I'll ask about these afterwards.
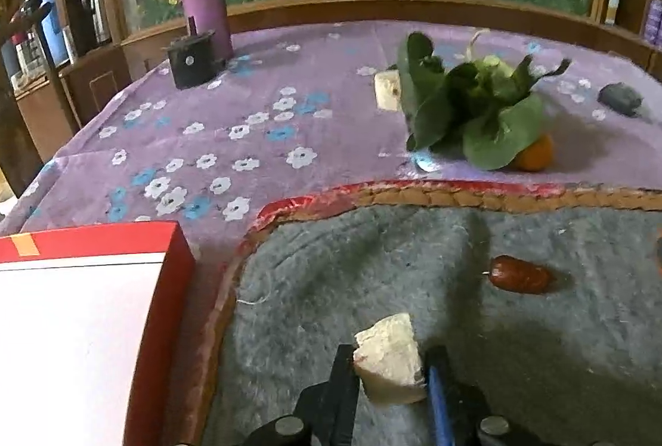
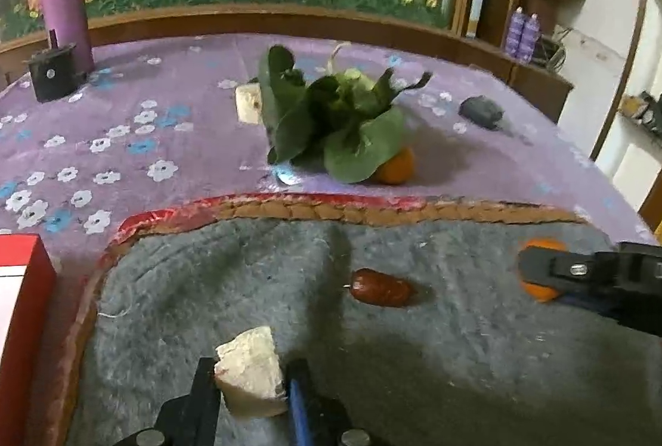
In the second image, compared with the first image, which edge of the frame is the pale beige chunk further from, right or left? right
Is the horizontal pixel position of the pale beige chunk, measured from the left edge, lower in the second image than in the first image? yes
